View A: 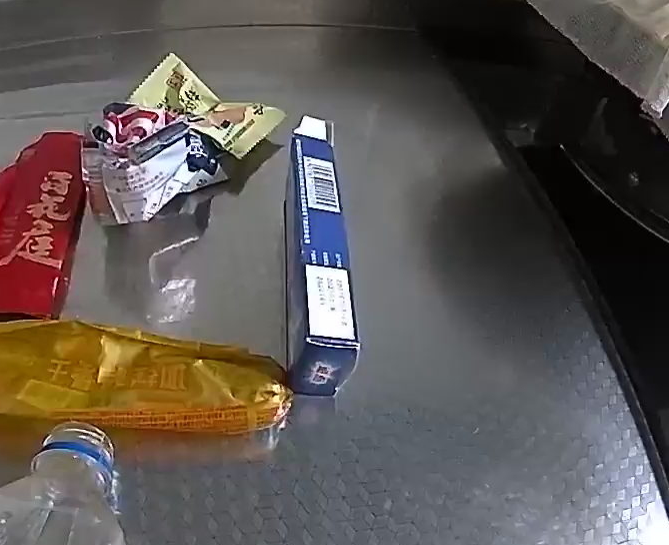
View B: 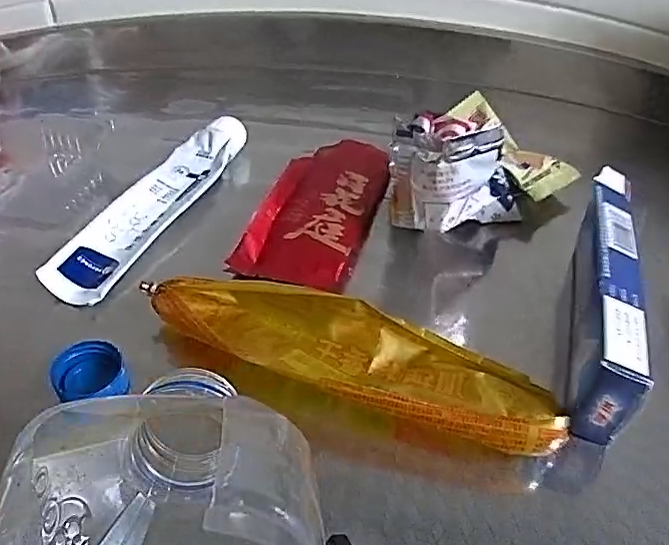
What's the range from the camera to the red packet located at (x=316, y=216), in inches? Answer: 12.6
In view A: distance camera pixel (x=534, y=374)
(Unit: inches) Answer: 12.3
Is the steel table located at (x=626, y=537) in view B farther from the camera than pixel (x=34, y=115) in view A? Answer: nope
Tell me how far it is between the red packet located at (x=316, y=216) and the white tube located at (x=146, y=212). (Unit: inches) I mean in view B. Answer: 3.8
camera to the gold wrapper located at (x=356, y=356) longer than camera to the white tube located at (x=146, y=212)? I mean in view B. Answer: nope
